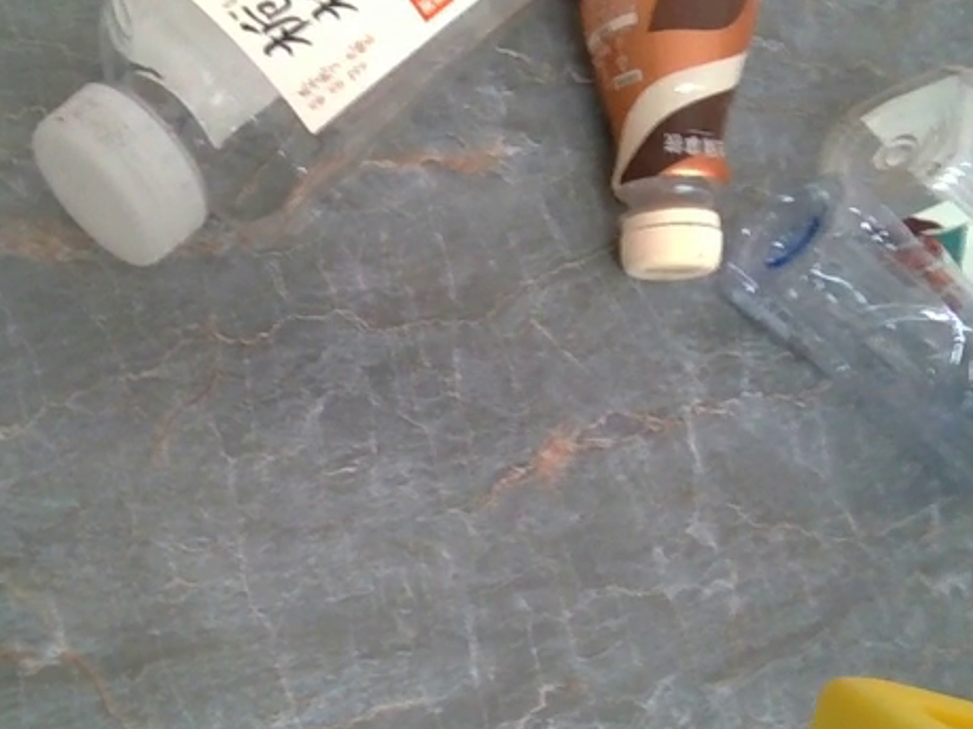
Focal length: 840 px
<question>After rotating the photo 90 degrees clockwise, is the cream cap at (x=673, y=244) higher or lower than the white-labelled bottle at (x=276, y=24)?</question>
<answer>lower</answer>
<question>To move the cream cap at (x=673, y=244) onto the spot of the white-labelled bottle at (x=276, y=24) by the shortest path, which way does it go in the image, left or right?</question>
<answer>left</answer>
